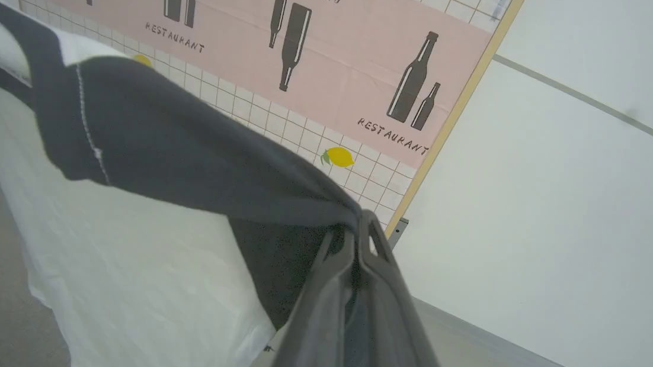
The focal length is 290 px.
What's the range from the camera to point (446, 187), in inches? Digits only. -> 33.7
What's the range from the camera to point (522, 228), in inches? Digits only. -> 32.9
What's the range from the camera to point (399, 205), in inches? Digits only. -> 29.1
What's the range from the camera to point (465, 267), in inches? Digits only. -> 37.5
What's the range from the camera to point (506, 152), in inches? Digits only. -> 30.0
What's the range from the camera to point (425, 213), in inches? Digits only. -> 36.0
